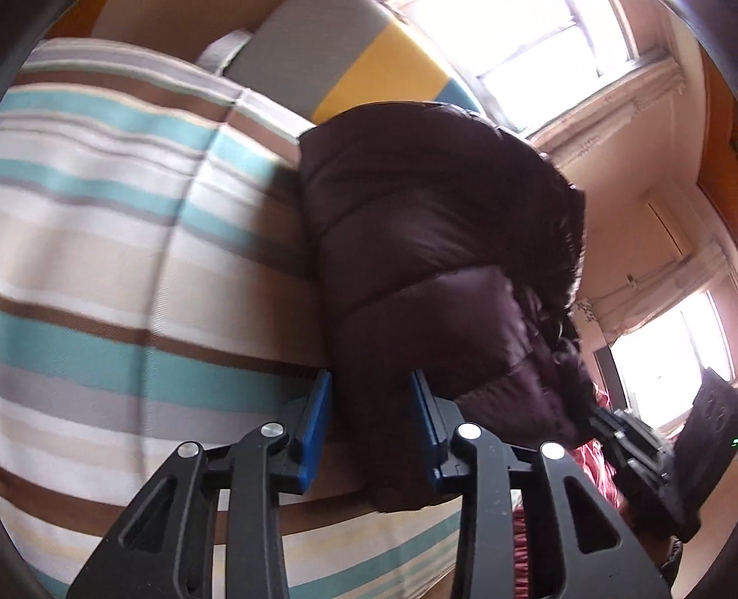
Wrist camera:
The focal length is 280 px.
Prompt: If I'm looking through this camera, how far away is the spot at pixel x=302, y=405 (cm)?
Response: 9.3

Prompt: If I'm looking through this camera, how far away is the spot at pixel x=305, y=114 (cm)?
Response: 80.9

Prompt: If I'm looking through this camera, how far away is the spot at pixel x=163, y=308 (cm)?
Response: 12.2

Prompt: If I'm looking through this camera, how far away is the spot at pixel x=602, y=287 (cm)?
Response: 210.0

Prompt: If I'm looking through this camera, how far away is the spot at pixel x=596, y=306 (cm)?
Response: 217.8

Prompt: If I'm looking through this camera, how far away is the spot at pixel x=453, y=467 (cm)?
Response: 6.7

